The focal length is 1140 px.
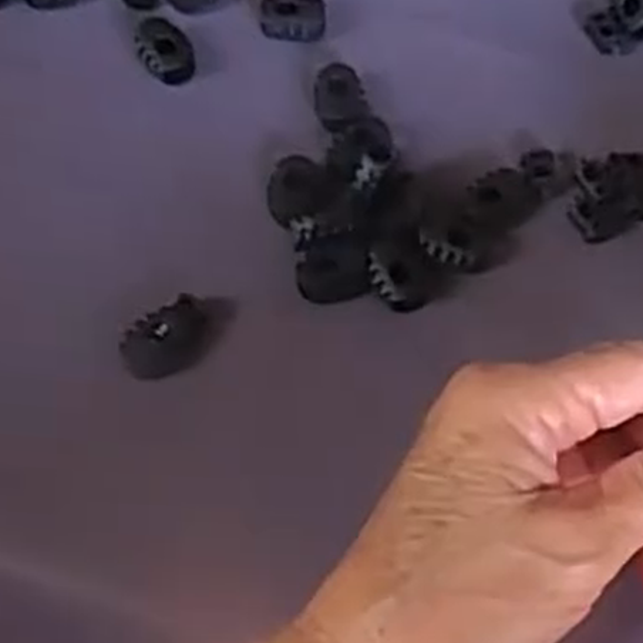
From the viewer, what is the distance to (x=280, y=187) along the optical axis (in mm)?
371

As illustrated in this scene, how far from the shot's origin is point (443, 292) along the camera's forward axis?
35.7cm

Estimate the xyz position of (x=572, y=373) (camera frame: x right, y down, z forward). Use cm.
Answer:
(6.2, 1.3, 27.8)

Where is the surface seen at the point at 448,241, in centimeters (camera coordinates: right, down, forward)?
(4.0, -2.5, 35.9)

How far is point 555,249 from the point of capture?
1.191 ft

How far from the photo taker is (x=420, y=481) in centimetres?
26.7

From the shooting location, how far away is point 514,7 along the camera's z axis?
40.9 centimetres

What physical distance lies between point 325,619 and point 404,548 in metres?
0.025

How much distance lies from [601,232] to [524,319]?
0.039m

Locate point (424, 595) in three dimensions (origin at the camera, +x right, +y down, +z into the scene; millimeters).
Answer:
(23, 62, 253)

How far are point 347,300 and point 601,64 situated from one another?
12.6 cm

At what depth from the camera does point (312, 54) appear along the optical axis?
0.400 m

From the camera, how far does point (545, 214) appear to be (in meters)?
0.367

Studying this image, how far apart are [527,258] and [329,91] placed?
0.087 metres

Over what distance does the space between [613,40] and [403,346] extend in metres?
0.135

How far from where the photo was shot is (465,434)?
0.881ft

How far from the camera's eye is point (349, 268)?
1.170 feet
